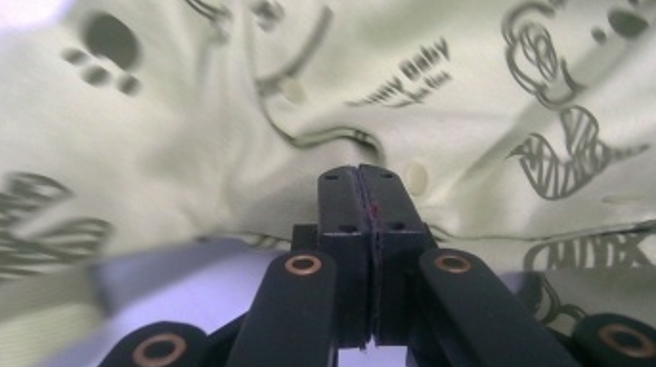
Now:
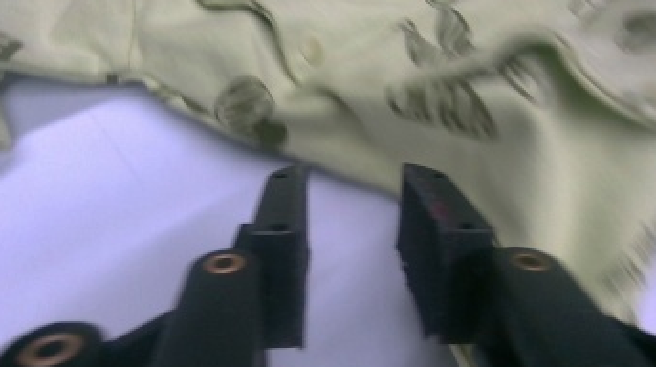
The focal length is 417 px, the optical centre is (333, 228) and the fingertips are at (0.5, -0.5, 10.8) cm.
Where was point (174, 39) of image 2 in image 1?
[265, 190]
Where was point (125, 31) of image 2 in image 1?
[214, 189]
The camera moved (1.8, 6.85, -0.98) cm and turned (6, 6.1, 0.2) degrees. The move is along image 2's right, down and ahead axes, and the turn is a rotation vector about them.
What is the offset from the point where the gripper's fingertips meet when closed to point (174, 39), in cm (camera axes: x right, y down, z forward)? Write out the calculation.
Match in image 1: (265, 190)
Lens distortion: small
Without the rotation = (265, 190) rotated by (-6, -6.1, -0.2) degrees = (219, 234)
Parallax in y = 234 - 39 = 195 px
Pixels from centre = 234 - 228 = 6 px
Depth = (focal length * move down - pixels from centre * move ahead) / parallax = (417 * 6.85 - 6 * (-0.98)) / 195 = (2856.45 - (-5.88)) / 195 = 2862.33 / 195 = 14.7 cm
Right of the camera = (x - centre x) * depth / focal length = (174 - 333) * 14.7 / 417 = -5.6 cm
Down from the camera = (y - centre y) * depth / focal length = (39 - 228) * 14.7 / 417 = -6.7 cm
Offset = (right, down, depth) - fingertips = (-5.6, -6.7, 14.7) - (0.5, -0.5, 10.8) = (-6.1, -6.2, 3.9) cm
Between the fingers? no
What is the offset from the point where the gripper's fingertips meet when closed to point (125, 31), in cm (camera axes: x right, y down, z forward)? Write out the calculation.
Match in image 1: (214, 189)
Lens distortion: small
Without the rotation = (214, 189) rotated by (-6, -6.1, -0.2) degrees = (165, 233)
Parallax in y = 233 - 31 = 202 px
Pixels from centre = 233 - 228 = 5 px
Depth = (focal length * move down - pixels from centre * move ahead) / parallax = (417 * 6.85 - 5 * (-0.98)) / 202 = (2856.45 - (-4.9)) / 202 = 2861.35 / 202 = 14.2 cm
Right of the camera = (x - centre x) * depth / focal length = (125 - 333) * 14.2 / 417 = -7.1 cm
Down from the camera = (y - centre y) * depth / focal length = (31 - 228) * 14.2 / 417 = -6.7 cm
Offset = (right, down, depth) - fingertips = (-7.1, -6.7, 14.2) - (0.5, -0.5, 10.8) = (-7.6, -6.2, 3.4) cm
Between the fingers? no
